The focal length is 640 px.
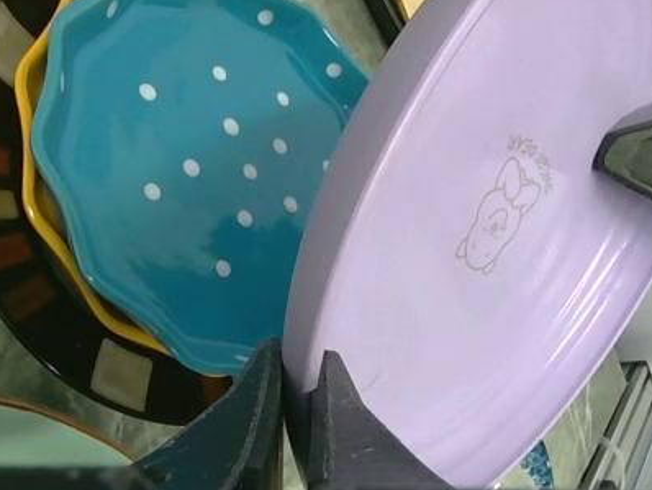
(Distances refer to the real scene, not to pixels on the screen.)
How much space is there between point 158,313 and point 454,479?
126mm

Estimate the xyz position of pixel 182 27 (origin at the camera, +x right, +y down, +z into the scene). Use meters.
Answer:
(-0.065, -0.099, 0.298)

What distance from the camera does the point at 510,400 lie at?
216 mm

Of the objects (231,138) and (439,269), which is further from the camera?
(231,138)

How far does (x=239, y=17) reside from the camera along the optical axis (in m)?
0.323

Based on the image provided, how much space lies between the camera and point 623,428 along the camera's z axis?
67.9cm

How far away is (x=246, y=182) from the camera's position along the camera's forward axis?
0.989 feet

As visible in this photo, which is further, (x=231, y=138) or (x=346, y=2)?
(x=346, y=2)

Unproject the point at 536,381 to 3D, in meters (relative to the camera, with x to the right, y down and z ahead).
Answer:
(0.074, 0.048, 0.221)

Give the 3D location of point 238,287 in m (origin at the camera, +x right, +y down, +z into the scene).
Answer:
(-0.039, 0.019, 0.283)

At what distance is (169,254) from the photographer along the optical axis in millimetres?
264

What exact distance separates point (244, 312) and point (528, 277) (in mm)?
126

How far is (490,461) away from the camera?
211 millimetres

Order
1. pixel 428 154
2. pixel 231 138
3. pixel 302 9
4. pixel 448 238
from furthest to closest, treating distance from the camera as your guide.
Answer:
pixel 302 9 > pixel 231 138 > pixel 448 238 > pixel 428 154

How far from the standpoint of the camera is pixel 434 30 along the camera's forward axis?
0.107 meters

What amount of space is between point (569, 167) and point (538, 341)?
6.1cm

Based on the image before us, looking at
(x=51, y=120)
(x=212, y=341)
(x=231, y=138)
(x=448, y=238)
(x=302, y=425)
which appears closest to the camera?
(x=302, y=425)

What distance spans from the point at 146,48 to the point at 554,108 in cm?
18.0

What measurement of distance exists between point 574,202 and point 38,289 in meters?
0.199

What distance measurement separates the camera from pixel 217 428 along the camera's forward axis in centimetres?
9.2

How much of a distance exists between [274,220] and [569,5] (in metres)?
0.176

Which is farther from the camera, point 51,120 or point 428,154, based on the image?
point 51,120

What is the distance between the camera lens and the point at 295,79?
0.340m
